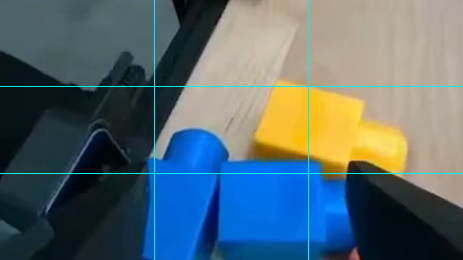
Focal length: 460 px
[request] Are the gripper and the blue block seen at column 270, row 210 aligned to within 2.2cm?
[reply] No.
